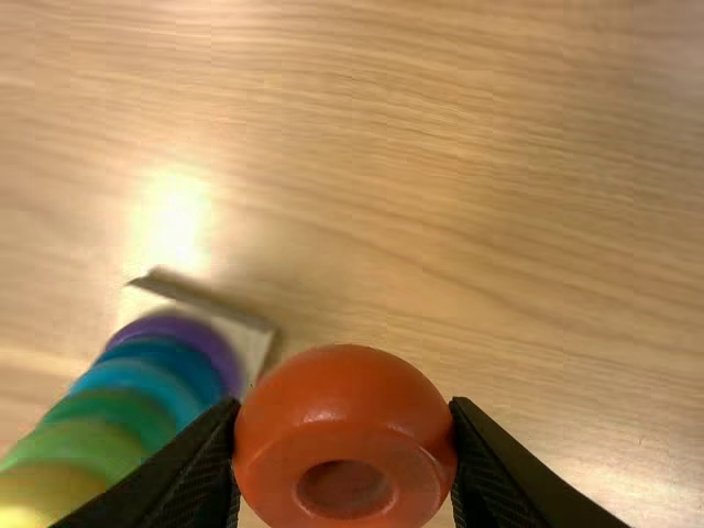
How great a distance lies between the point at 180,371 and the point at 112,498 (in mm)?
148

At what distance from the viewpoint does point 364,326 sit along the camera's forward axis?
0.826 ft

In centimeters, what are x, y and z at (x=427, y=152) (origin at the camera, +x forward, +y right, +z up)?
(22.6, 4.4, 6.0)

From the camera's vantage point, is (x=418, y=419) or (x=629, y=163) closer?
(x=418, y=419)

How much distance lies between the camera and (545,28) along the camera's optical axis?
209 millimetres

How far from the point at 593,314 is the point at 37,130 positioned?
32.8 centimetres

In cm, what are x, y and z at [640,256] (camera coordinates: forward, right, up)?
(23.5, 16.5, 0.5)

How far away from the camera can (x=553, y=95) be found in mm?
217

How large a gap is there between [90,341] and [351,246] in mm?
172

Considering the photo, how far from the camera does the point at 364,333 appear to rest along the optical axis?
25.3 cm

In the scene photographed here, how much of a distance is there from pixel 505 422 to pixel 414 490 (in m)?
0.214

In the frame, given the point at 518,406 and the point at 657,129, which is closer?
the point at 657,129

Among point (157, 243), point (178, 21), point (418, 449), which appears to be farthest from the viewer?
point (157, 243)

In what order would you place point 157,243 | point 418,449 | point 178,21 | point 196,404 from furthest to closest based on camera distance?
1. point 157,243
2. point 178,21
3. point 196,404
4. point 418,449

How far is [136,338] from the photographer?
0.206 meters

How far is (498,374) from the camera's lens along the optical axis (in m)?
0.256

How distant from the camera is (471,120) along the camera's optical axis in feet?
0.726

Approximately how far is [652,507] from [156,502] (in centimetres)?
33.7

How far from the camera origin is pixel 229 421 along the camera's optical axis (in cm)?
8.5

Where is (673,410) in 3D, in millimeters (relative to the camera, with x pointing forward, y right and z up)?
(258, 201, -89)

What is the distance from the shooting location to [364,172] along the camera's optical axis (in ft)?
0.755

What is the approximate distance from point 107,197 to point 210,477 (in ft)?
0.692

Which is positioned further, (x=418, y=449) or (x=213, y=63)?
(x=213, y=63)
